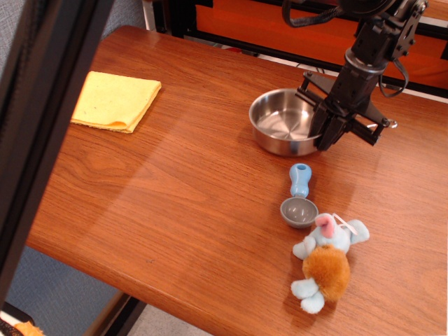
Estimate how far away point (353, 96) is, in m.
0.420
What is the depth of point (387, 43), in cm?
37.5
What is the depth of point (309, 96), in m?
0.460
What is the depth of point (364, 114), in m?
0.424
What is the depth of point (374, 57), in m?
0.387
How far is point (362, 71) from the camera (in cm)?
39.3
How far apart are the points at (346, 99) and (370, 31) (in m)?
0.072
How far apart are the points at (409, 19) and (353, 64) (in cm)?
6.1
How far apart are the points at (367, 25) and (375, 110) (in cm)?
9.1
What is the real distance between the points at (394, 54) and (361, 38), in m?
0.032
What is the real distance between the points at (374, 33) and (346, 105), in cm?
7.6
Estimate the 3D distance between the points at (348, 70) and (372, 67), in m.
0.024
